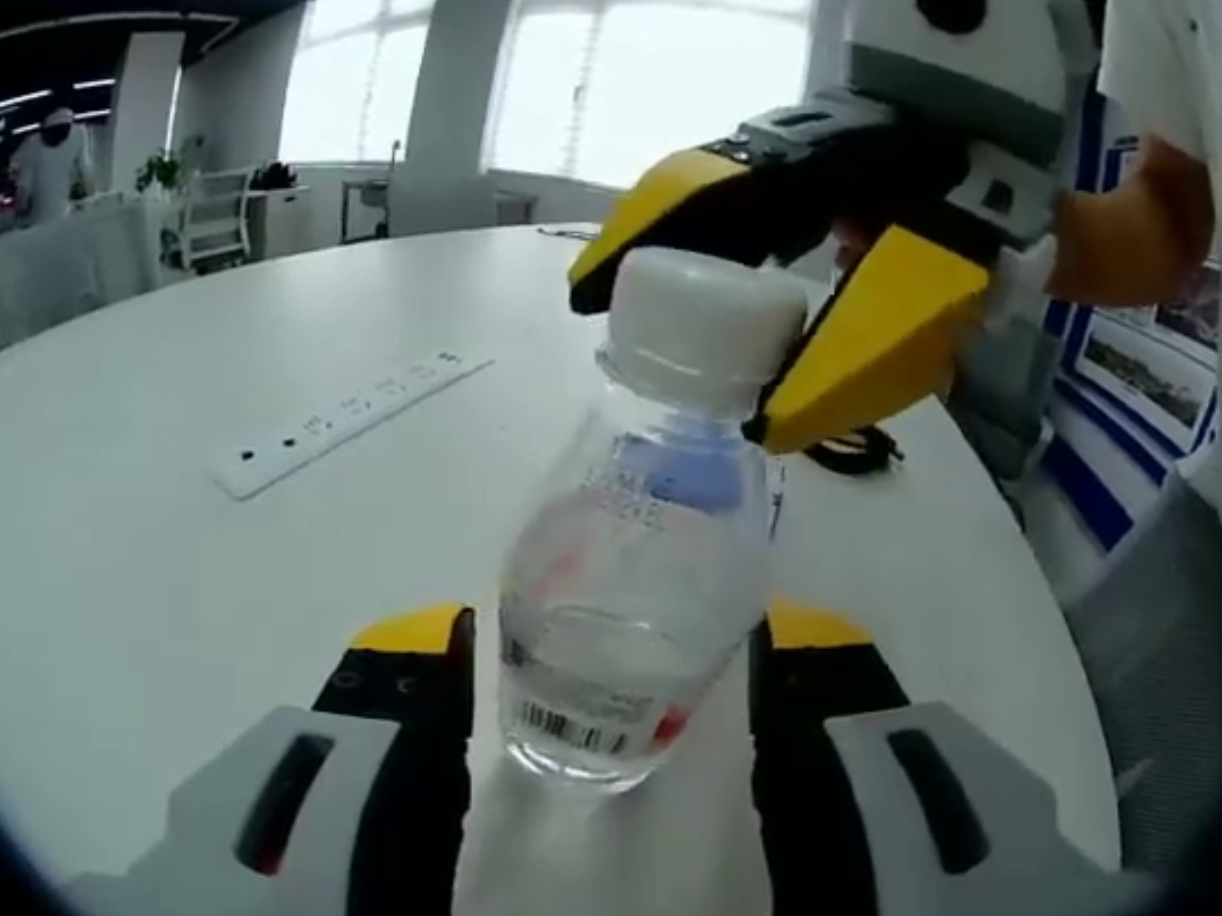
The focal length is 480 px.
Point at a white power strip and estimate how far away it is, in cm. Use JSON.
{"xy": [350, 416], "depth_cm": 31.9}
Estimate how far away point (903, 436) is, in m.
0.481
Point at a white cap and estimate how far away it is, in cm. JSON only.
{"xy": [708, 314], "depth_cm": 6.4}
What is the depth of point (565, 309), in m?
0.666
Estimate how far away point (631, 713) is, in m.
0.084
